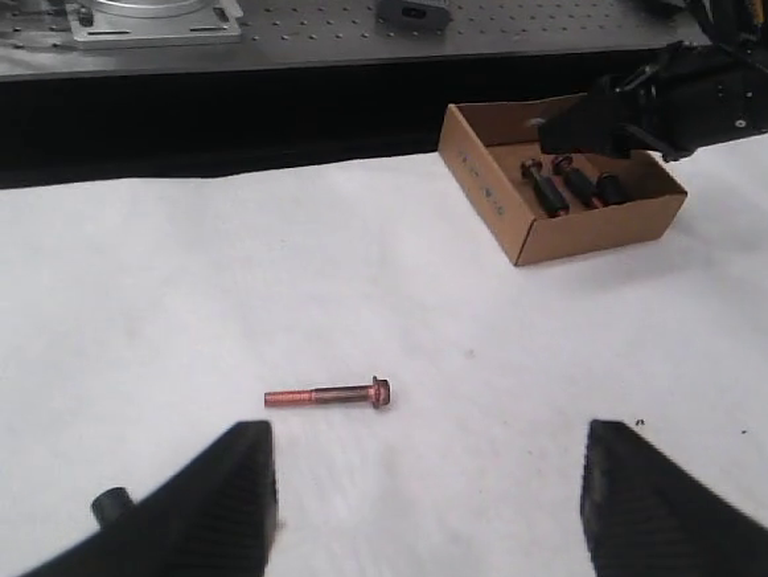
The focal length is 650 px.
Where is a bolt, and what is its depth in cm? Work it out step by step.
Location: (327, 395)
Edges: (266, 393), (389, 393)
Apparent size = 389 − 266 = 123 px
Actual size ≈ 7.2 cm
Distance from the camera = focal length × actual size ÷ apparent size = 650 × 7.2 ÷ 123 = 38.0 cm
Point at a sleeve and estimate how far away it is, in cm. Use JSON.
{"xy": [110, 503], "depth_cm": 31.8}
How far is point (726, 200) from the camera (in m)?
0.62
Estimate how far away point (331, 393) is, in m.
0.39
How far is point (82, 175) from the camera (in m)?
0.51
